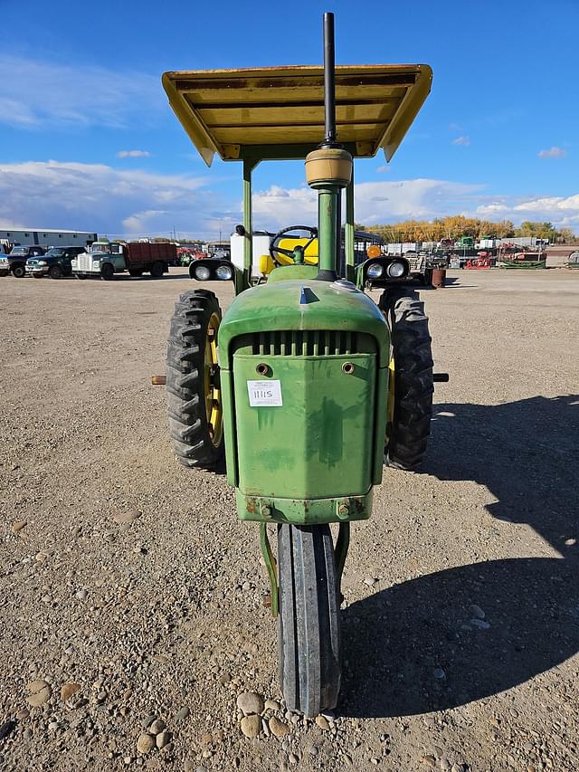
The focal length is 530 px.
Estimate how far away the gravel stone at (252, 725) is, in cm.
202.8
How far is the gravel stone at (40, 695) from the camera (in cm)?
216.4
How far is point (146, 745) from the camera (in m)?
1.95
